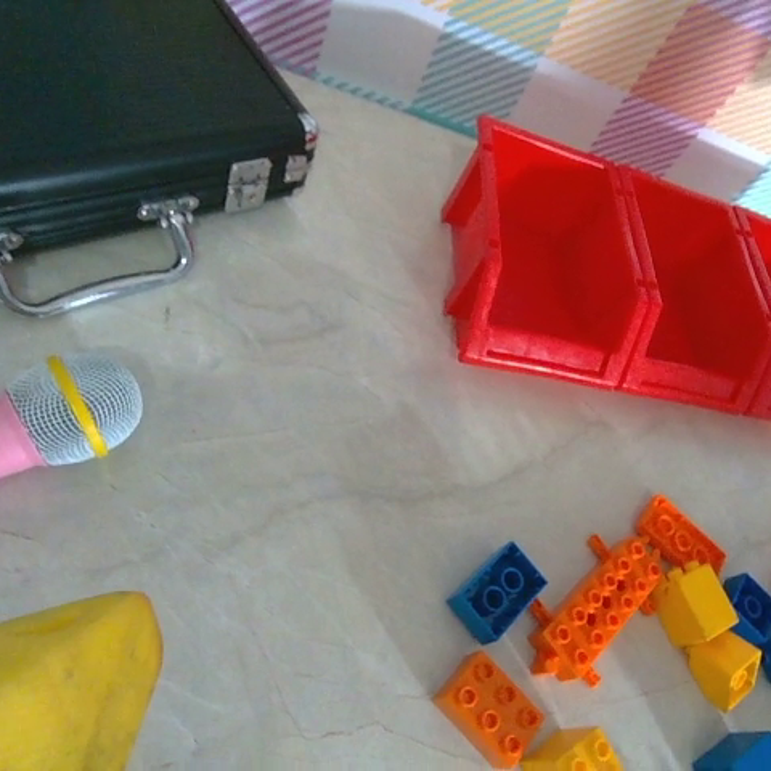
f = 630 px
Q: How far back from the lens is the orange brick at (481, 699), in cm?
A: The estimated depth of the orange brick at (481, 699) from the camera is 31.6 centimetres.
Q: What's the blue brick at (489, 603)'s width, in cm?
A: The blue brick at (489, 603) has a width of 3.2 centimetres.
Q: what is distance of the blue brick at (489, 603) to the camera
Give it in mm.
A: The z-distance from the camera to the blue brick at (489, 603) is 350 millimetres.
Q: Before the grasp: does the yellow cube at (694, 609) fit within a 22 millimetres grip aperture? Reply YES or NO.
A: NO
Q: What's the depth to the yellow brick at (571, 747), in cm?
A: The depth of the yellow brick at (571, 747) is 30.6 centimetres.
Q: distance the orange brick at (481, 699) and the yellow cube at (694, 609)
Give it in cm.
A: As the crow flies, the orange brick at (481, 699) to the yellow cube at (694, 609) is 14.8 centimetres.
